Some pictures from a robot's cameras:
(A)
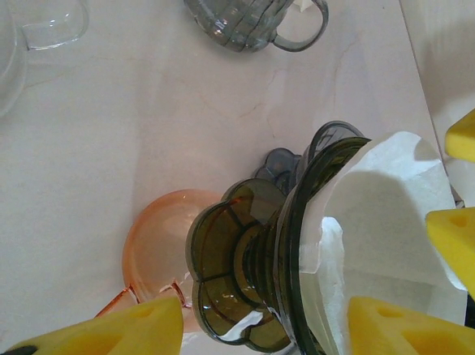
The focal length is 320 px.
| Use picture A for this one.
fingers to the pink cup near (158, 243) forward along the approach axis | 12.5 cm. |
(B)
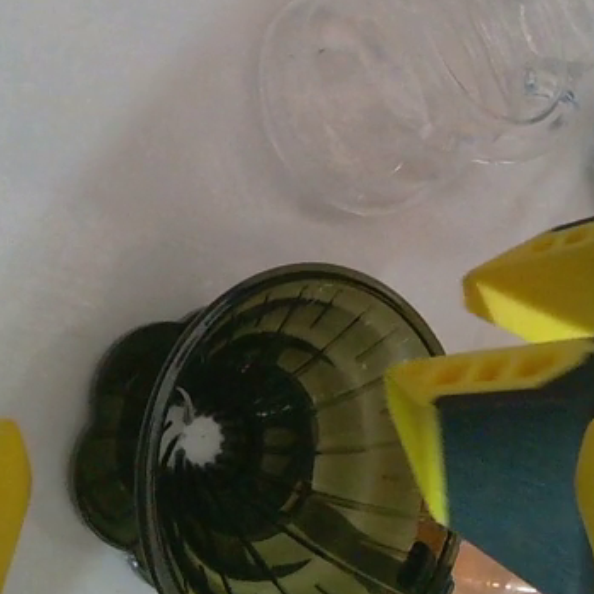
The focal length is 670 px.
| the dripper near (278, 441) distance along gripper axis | 11.1 cm. |
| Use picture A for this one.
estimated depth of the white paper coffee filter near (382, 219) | 14.1 cm. |
